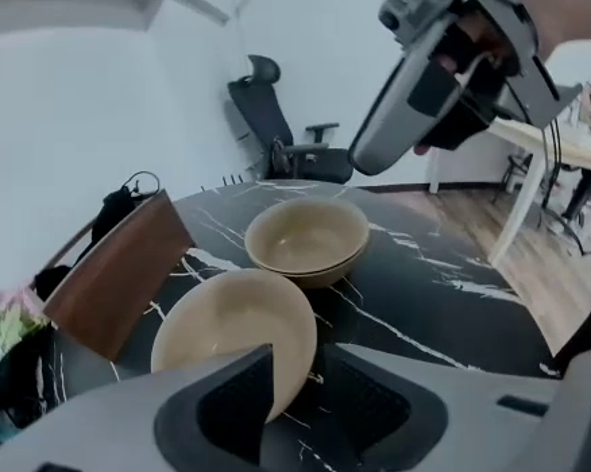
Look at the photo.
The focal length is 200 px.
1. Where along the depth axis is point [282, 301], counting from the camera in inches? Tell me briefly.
Measured from the camera, point [282, 301] is 5.9 inches away.
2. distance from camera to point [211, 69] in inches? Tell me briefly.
The depth of point [211, 69] is 34.0 inches.
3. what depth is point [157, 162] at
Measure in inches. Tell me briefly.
In this image, the depth of point [157, 162] is roughly 26.3 inches.
